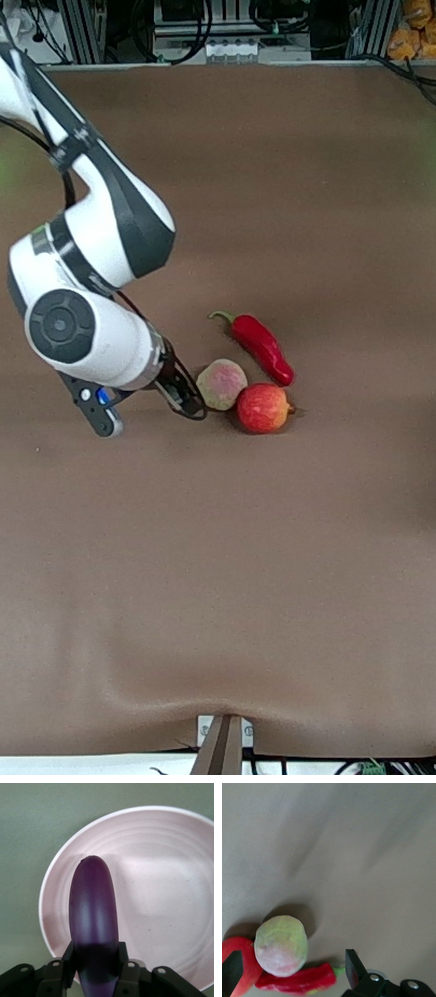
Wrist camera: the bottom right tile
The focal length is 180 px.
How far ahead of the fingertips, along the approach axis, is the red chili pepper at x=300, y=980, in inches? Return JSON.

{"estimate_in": 4.4}

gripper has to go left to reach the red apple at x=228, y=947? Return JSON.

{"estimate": true}

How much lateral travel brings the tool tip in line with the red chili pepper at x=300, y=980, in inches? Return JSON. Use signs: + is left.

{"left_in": -0.1}

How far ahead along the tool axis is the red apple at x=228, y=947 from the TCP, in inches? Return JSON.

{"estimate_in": 2.5}

